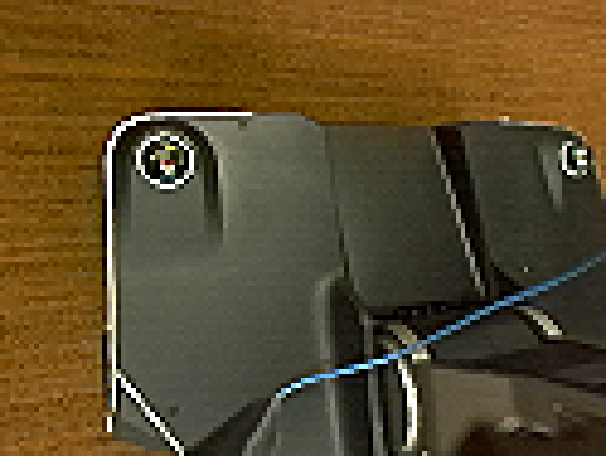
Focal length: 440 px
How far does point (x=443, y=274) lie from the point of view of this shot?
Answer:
It's about 53.0 cm away.
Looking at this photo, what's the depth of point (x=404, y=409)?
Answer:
36.9 cm, roughly.
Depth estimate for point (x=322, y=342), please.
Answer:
That's 43.3 cm.
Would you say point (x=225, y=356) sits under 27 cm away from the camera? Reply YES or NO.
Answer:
NO
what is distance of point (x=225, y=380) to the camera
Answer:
It's about 41.5 cm away.
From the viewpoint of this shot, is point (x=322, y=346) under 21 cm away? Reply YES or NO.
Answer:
NO
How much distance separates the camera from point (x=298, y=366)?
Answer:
Its depth is about 42.6 cm.
